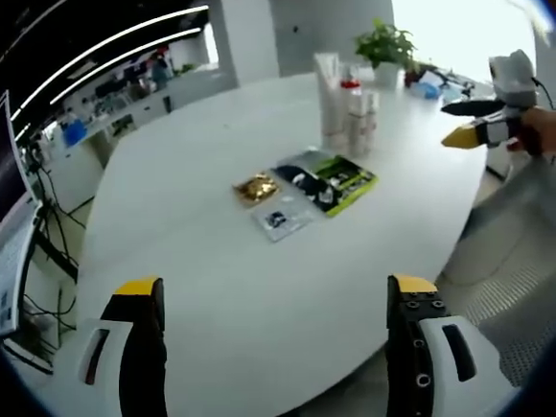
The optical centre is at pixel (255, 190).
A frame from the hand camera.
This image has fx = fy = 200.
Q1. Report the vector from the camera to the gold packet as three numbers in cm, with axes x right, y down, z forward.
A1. (-1.4, -0.8, 32.9)

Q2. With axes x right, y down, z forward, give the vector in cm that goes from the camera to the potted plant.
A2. (55.6, -69.1, 66.3)

